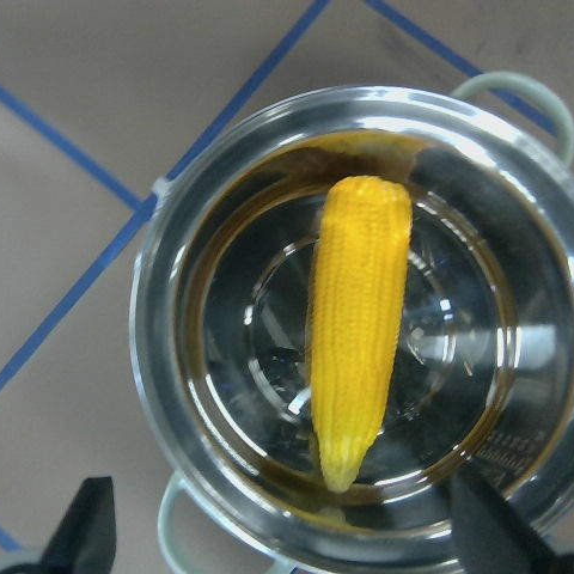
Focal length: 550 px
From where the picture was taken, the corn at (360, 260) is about 0.294 metres away.
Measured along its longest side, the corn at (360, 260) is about 0.173 metres.
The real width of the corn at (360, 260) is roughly 0.047 metres.
